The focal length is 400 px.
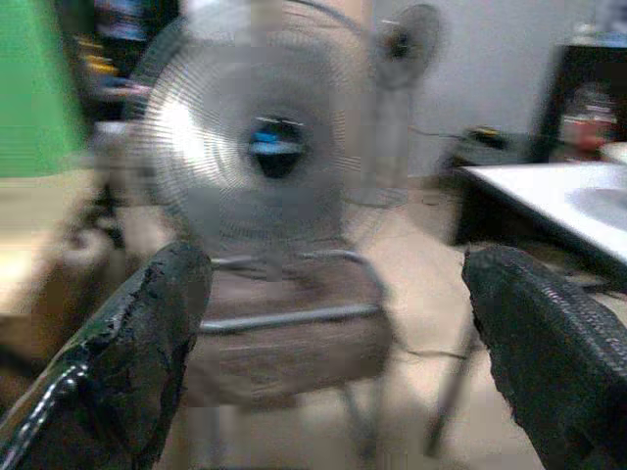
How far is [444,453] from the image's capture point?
876mm

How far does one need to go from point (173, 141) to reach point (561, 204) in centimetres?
57.3

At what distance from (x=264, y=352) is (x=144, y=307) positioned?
0.646 m

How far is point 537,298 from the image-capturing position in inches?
2.83

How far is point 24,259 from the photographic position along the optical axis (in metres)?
0.385

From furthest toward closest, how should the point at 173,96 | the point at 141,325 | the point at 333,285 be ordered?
the point at 333,285 > the point at 173,96 > the point at 141,325

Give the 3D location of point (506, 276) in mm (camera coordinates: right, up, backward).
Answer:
(39, -9, -81)

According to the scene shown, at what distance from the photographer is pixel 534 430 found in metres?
0.073

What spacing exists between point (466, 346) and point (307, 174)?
456mm

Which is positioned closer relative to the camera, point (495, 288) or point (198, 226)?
point (495, 288)

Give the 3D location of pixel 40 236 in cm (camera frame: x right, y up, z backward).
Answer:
(-29.9, -0.6, -43.2)

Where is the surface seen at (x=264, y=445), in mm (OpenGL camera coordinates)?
(-114, -490, -904)

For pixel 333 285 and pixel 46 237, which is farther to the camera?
pixel 333 285

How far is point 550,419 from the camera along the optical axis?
0.069m

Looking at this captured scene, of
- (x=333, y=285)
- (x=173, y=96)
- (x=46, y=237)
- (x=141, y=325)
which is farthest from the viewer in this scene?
(x=333, y=285)

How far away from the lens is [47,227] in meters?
0.450

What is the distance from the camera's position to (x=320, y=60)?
24.22 inches

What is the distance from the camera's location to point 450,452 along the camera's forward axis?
0.878 metres

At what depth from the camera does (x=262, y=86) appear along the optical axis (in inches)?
24.32

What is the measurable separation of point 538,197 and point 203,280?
550mm

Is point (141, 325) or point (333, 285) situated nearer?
point (141, 325)

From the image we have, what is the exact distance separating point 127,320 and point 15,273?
39.1 cm
